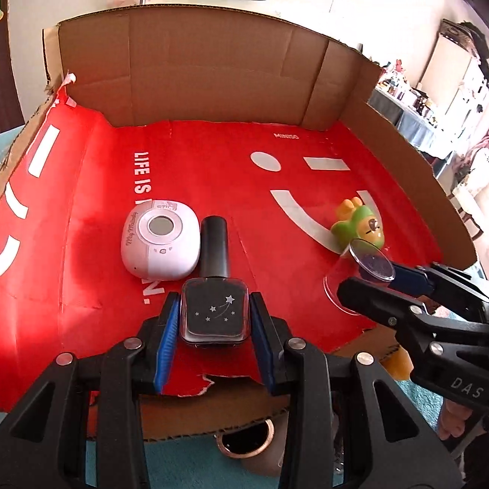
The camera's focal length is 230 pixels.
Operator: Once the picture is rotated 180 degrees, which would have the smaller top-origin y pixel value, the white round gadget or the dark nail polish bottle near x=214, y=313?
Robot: the dark nail polish bottle
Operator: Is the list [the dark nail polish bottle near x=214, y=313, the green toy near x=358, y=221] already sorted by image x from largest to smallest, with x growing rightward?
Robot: no
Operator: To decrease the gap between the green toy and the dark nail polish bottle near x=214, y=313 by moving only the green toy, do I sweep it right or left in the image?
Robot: left
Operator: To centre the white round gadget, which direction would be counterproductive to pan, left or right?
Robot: right
